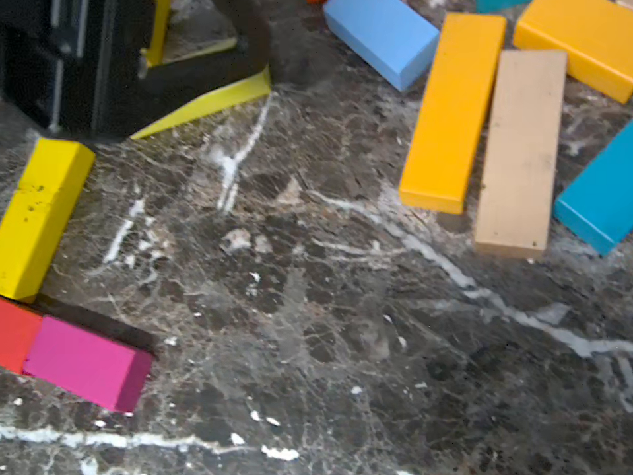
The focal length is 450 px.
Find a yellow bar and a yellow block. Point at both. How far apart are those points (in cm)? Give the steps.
Yellow bar: at (25, 242), depth ≈ 24.6 cm
Yellow block: at (461, 80), depth ≈ 21.0 cm
Gap in the image plane ≈ 24.1 cm
Depth gap = 24.6 - 21.0 = 3.6 cm
Straight-line distance = sqrt(gap in the image plane^2 + depth gap^2) = sqrt(24.1^2 + 3.6^2) = 24.4 cm
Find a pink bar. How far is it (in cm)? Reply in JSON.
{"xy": [99, 369], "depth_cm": 21.8}
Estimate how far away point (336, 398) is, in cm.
20.5
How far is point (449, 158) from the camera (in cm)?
20.2
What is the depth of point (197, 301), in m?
0.231
